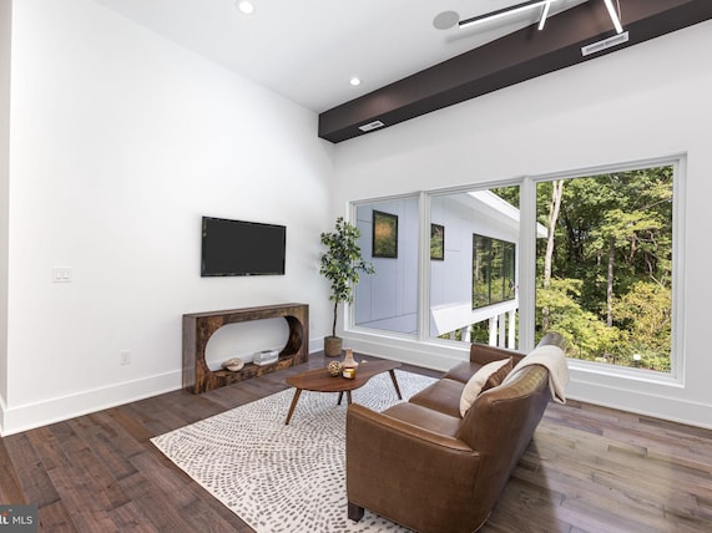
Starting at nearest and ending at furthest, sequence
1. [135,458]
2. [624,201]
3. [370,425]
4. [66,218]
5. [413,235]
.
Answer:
[370,425], [135,458], [66,218], [624,201], [413,235]

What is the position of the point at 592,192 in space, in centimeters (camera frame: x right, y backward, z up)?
(239, -351, 75)

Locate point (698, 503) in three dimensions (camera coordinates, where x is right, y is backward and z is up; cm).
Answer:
(189, -192, -131)

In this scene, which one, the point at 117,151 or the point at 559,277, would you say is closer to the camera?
the point at 117,151

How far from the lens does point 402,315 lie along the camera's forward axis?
502cm

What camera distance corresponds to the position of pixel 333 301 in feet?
17.6

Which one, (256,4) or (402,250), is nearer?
(256,4)

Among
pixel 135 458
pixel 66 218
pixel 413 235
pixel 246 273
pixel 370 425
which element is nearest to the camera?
pixel 370 425

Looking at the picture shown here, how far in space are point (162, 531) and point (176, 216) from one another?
2.75 meters

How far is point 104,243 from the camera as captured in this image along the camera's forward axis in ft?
9.80

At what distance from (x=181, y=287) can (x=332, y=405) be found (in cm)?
196

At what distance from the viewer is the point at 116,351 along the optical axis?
3.07 m

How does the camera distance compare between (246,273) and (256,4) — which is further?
(246,273)

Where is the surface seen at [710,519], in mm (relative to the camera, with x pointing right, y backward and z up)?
(1822, -1795, -1307)

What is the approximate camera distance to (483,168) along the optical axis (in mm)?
3971

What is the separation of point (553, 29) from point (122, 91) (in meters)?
3.94

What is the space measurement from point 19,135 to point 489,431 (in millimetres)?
3693

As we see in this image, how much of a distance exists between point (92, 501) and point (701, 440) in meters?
4.09

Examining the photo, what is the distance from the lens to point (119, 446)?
2346 mm

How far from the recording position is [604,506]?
73.9 inches

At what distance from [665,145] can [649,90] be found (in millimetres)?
512

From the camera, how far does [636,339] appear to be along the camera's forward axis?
3287mm

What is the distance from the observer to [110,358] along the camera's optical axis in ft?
9.95
